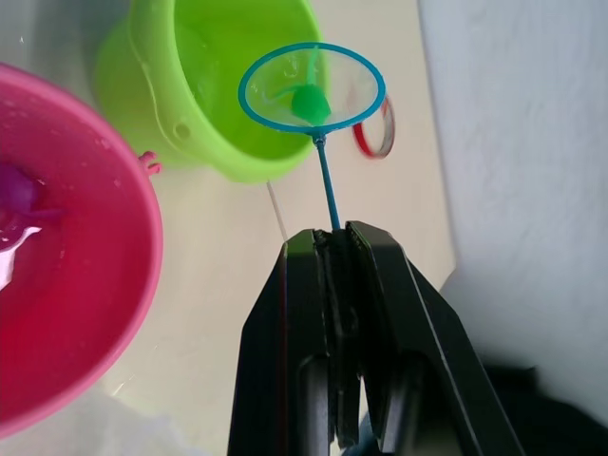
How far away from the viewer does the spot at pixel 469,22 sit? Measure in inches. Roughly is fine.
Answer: 21 inches
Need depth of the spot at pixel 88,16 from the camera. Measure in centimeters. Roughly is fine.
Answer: 20 centimeters
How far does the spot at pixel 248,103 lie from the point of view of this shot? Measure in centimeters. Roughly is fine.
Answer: 17 centimeters
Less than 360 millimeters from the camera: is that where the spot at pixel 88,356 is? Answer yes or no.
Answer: yes
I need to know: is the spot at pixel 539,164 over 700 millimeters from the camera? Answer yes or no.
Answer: no
